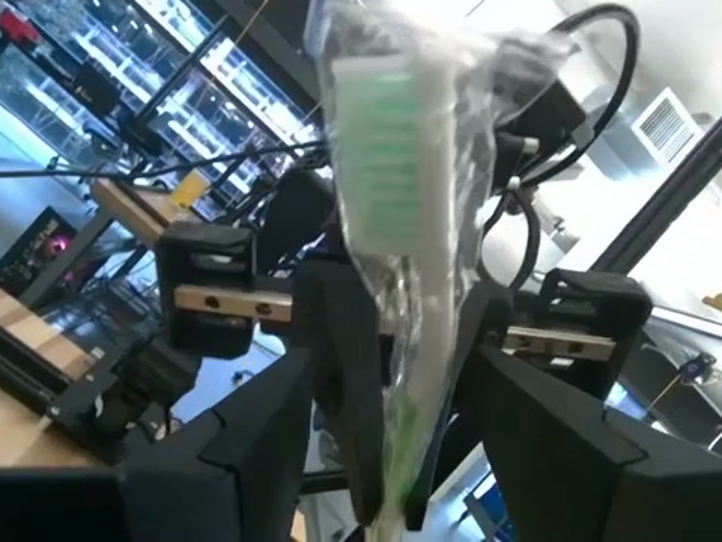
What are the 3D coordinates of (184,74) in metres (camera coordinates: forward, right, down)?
(3.779, -1.383, -1.533)

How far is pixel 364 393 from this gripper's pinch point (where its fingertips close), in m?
0.037

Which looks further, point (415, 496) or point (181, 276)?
point (181, 276)

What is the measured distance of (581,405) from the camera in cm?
7.5

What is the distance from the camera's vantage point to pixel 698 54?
7.986 ft

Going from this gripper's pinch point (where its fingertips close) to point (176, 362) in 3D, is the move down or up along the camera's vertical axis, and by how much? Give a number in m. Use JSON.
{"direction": "down", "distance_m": 0.084}

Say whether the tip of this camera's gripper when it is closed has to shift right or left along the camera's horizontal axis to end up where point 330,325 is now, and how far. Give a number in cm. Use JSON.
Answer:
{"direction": "left", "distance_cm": 1.8}

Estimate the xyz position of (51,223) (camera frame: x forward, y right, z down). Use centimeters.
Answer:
(216.4, -139.7, -21.4)

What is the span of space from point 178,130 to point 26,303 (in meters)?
2.419

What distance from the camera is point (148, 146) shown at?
3.694 metres

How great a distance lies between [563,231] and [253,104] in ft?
8.511

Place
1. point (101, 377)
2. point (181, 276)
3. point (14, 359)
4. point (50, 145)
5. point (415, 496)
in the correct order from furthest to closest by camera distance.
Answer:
point (50, 145), point (101, 377), point (14, 359), point (181, 276), point (415, 496)

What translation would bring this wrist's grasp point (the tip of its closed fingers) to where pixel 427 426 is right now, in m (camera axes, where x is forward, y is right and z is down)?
(-0.010, 0.005, 0.012)

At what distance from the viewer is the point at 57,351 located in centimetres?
66.5

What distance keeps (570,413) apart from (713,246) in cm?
340.8

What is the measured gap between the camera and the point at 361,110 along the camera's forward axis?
76 mm

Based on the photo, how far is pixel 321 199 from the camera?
0.551 metres

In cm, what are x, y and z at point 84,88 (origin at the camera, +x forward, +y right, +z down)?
(361.7, -208.0, -137.6)

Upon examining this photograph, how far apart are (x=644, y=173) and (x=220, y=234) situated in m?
3.115

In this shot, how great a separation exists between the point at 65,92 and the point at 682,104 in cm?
421.8

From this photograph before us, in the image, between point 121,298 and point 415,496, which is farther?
point 121,298

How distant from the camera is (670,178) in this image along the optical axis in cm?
65.8

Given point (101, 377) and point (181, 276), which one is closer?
point (181, 276)

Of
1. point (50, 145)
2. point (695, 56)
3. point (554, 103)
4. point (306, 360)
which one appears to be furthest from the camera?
point (50, 145)

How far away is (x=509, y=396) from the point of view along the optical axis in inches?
3.38

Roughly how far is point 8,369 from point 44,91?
13.491 ft

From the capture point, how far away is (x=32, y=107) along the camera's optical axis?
3750 mm
